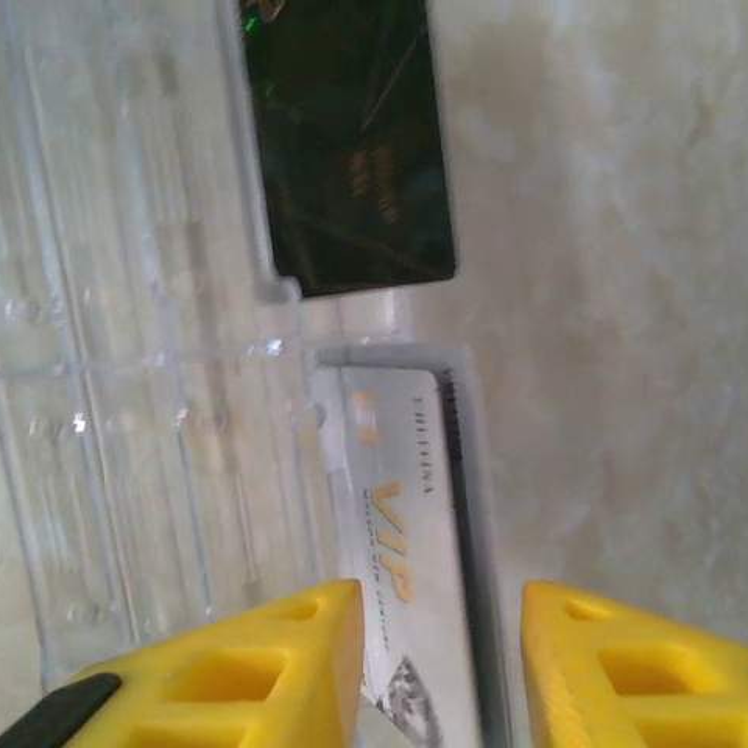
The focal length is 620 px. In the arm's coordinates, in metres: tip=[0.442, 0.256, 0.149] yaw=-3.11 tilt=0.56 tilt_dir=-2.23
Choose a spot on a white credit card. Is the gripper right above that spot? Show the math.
White credit card: at (384, 437)
Spot straight below the gripper: (379, 546)
Gap right in the image ~ 0.001 m
Gap up in the image ~ 0.023 m
Image right, in the arm's axes = (cos(yaw), sin(yaw)) = (cos(-3.11), sin(-3.11)) = (-1.000, -0.032)
Image up, in the arm's axes = (-sin(yaw), cos(yaw)) = (0.032, -1.000)
Move = gap right * image right + gap up * image up = 0.001 * (-1.000, -0.032) + 0.023 * (0.032, -1.000) = (0.000, -0.023) m
Goal = tip + move = (0.442, 0.256) + (0.000, -0.023) = (0.442, 0.233) m
Length of the move = sqrt(0.000**2 + (-0.023)**2) = 0.023 m
Lined up (within 0.02 m)? 0.023 >= 0.02, so no
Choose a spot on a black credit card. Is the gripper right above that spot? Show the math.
Black credit card: at (338, 69)
Spot straight below the gripper: (379, 546)
Gap right in the image ~ -0.007 m
Gap up in the image ~ 0.096 m
Image right, in the arm's axes = (cos(yaw), sin(yaw)) = (cos(-3.11), sin(-3.11)) = (-1.000, -0.032)
Image up, in the arm's axes = (-sin(yaw), cos(yaw)) = (0.032, -1.000)
Move = gap right * image right + gap up * image up = -0.007 * (-1.000, -0.032) + 0.096 * (0.032, -1.000) = (0.010, -0.096) m
Goal = tip + move = (0.442, 0.256) + (0.010, -0.096) = (0.452, 0.160) m
Length of the move = sqrt(0.010**2 + (-0.096)**2) = 0.097 m
Lined up (within 0.02 m)? 0.097 >= 0.02, so no
